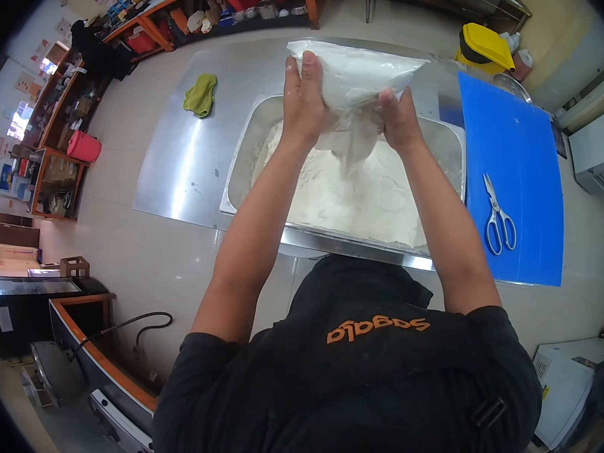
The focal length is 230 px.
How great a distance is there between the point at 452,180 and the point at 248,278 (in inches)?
19.14

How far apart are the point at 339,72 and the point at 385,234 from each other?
434 millimetres

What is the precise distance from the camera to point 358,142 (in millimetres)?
316

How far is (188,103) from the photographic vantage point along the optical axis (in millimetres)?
708

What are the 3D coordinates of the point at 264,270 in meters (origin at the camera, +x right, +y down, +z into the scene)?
(-0.055, 0.064, 0.333)

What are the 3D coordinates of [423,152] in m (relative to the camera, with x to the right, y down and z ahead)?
(0.168, -0.104, 0.281)

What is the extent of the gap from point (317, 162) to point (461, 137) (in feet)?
1.235

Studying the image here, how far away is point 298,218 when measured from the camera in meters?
0.619

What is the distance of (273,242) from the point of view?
0.327 meters

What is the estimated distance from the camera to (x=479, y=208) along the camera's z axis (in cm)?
43.2

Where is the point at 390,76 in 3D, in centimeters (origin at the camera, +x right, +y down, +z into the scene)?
(9.3, -16.4, 20.0)

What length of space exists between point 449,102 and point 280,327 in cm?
82.9

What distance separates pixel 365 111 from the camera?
0.873ft

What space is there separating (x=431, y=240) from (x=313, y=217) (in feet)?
1.104

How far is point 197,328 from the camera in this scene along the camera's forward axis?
0.257m

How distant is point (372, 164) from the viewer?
0.589 metres

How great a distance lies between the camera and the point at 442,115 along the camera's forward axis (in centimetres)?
58.1
